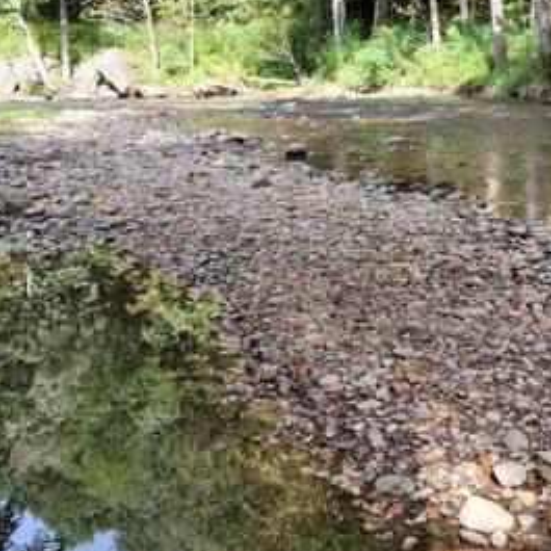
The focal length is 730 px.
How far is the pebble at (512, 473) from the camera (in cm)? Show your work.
Edge pixels: (492, 473), (527, 473)
Physical size ≈ 17.9 cm
Size in pixels = 527 − 492 = 35 px
Distance = focal length × physical size ÷ size in pixels = 730 × 17.9 ÷ 35 = 373.3 cm
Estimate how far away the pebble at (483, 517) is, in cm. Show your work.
Edge pixels: (460, 508), (514, 526)
Physical size ≈ 26.3 cm
Size in pixels = √((514 − 460)² + (526 − 508)²) = 57 px
Distance = focal length × physical size ÷ size in pixels = 730 × 26.3 ÷ 57 = 336.8 cm
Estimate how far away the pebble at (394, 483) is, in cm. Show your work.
Edge pixels: (374, 482), (416, 487)
Physical size ≈ 21.3 cm
Size in pixels = √((416 − 374)² + (487 − 482)²) = 42 px
Distance = focal length × physical size ÷ size in pixels = 730 × 21.3 ÷ 42 = 370.2 cm
